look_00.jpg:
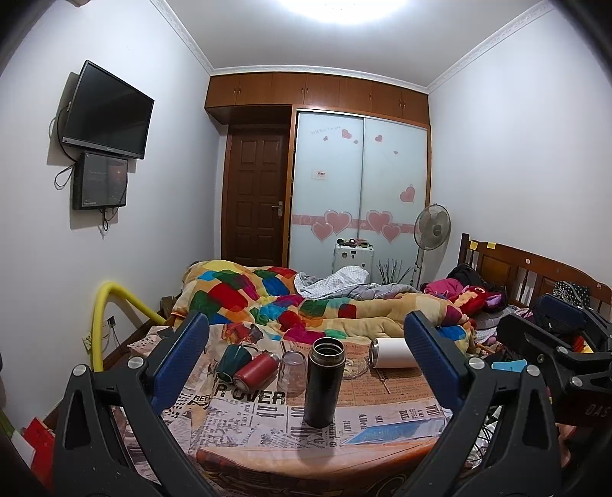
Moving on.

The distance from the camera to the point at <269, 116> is 254 centimetres.
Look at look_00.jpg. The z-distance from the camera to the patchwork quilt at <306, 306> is 109 centimetres.
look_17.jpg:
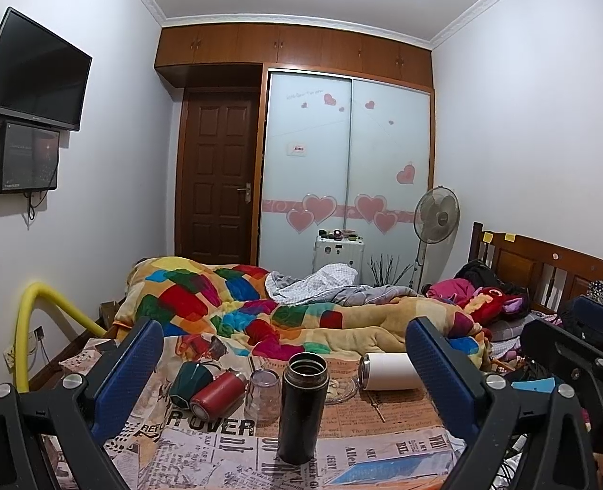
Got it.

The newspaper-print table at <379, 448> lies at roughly 42 centimetres from the camera.
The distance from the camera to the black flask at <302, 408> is 35 centimetres.
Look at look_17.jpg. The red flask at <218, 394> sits 48 centimetres from the camera.
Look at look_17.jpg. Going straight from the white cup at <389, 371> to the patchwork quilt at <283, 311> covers 62 centimetres.
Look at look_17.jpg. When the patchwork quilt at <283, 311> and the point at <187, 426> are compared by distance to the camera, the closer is the point at <187, 426>.
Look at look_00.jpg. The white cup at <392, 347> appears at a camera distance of 54 centimetres.
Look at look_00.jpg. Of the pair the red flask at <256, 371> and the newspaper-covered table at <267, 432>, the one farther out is the red flask.
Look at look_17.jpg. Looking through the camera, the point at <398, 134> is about 237 centimetres away.
